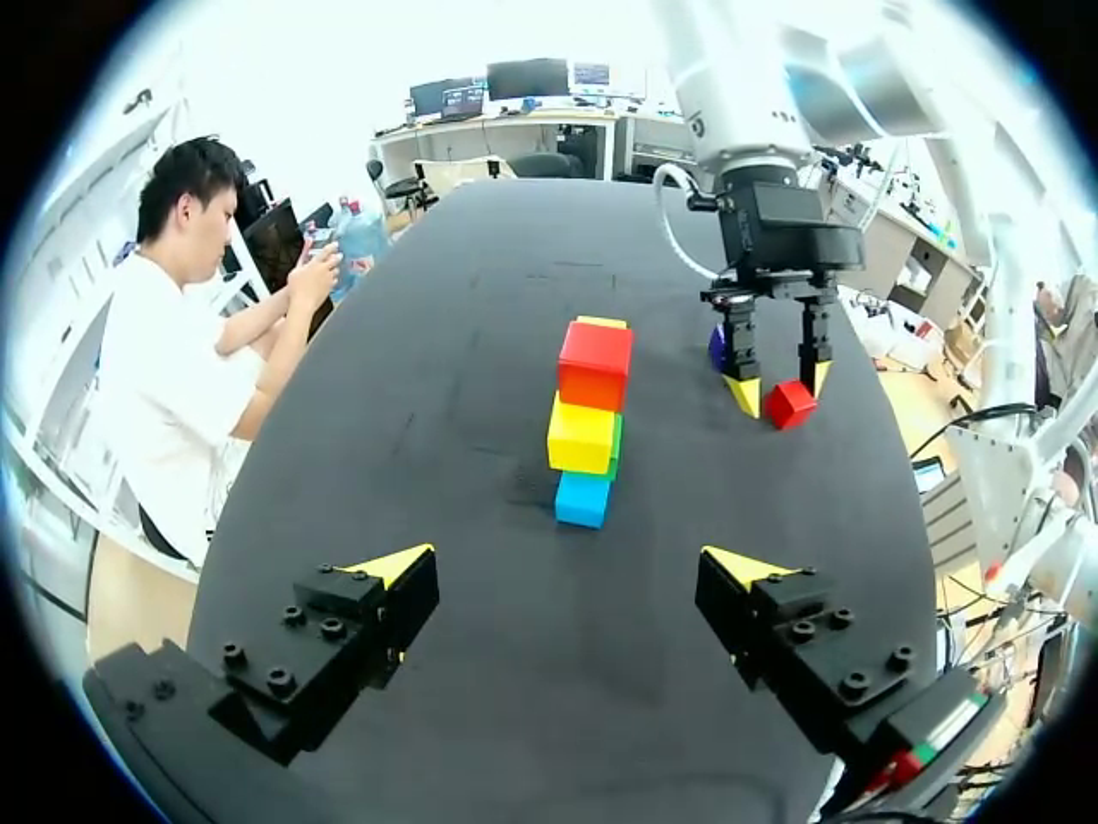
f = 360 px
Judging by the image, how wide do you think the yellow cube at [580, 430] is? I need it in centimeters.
Around 3.0 centimeters across.

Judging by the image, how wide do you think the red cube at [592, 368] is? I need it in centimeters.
Around 3.0 centimeters across.

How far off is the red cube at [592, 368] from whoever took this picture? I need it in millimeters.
Around 156 millimeters.

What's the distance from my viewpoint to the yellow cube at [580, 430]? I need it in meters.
Its depth is about 0.171 meters.

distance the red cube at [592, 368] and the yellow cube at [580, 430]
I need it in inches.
They're about 1.2 inches apart.

